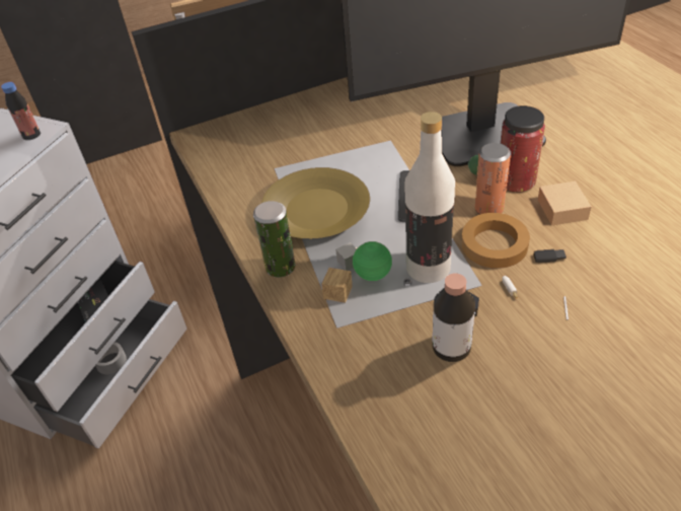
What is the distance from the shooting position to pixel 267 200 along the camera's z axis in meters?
1.287

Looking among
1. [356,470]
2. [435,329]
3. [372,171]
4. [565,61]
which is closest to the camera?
[356,470]

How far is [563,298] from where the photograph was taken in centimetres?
108.5

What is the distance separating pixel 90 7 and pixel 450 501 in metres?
2.454

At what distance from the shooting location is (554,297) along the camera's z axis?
109.1cm

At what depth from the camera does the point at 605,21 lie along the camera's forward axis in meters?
1.304

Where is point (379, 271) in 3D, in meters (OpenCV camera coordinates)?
(0.064, 0.026, 1.106)

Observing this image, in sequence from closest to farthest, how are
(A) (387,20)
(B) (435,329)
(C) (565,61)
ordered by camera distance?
1. (B) (435,329)
2. (A) (387,20)
3. (C) (565,61)

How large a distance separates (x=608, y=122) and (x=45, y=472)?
1.782 metres

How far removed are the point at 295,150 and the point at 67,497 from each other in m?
1.227

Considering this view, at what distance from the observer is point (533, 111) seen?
120.7 centimetres

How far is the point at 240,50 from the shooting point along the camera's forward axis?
1.462 metres

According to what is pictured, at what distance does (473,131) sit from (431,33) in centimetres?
26.4

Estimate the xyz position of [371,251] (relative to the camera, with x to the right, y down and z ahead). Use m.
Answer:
(0.050, -0.006, 1.104)

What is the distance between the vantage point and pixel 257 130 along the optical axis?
4.901 ft

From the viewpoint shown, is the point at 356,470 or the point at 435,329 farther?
the point at 435,329

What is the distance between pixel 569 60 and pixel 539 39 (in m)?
0.361

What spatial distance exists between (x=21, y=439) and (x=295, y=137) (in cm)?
133.0

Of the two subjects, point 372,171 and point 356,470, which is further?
point 372,171

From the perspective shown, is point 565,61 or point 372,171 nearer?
point 372,171

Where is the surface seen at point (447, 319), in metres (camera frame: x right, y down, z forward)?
(0.151, 0.091, 0.951)

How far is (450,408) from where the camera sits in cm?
96.2

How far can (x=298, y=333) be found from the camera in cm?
108.2
